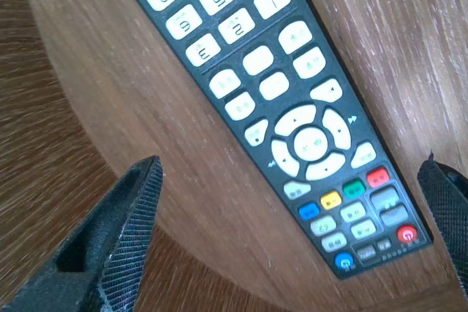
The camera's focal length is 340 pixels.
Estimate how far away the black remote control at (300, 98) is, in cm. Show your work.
Real size: about 4.7 cm
Edges: (240, 142), (343, 68)
Size in the image = sqrt((343 - 240)^2 + (142 - 68)^2) = 127 px
Distance = focal length * real size / size in the image = 340 * 4.7 / 127 = 12.6 cm
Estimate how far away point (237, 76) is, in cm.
12.4
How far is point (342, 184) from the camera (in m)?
0.141
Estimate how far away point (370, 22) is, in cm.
12.7
